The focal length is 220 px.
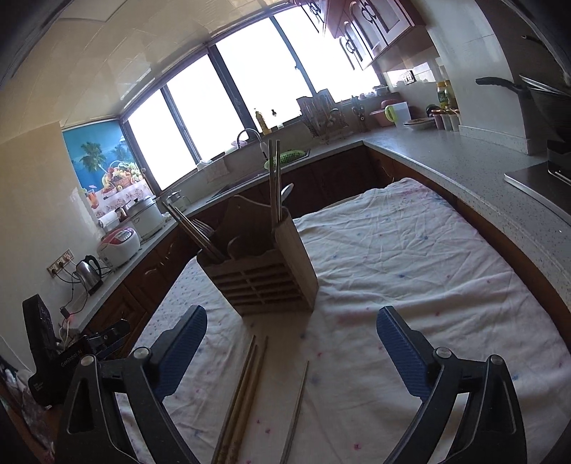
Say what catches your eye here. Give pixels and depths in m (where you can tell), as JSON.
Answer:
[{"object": "kettle", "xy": [89, 273]}, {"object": "cloth-covered table", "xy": [410, 257], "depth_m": 0.313}, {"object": "wooden slatted utensil holder", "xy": [264, 271], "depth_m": 0.294}, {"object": "kitchen counter", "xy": [464, 157], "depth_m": 0.404}]

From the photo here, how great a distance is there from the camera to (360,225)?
1.504ft

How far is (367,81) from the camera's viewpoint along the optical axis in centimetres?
144.1

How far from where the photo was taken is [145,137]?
189.2 centimetres

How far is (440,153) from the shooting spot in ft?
1.604

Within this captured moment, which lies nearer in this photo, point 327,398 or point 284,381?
point 327,398

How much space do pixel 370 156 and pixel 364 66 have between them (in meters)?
0.717

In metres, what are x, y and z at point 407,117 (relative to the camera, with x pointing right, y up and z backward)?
(0.677, 0.735, -0.975)

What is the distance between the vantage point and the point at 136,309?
38.90 inches

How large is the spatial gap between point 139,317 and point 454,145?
164.3 cm

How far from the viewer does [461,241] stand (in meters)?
0.277

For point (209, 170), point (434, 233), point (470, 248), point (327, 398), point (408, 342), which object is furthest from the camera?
point (209, 170)

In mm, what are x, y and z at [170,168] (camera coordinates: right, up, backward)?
(-1336, 855, -2081)

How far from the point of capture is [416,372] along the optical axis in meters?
0.062

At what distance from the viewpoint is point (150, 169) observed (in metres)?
2.084

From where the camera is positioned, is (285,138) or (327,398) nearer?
(327,398)

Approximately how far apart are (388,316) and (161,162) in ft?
8.677

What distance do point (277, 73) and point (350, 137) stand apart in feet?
3.241
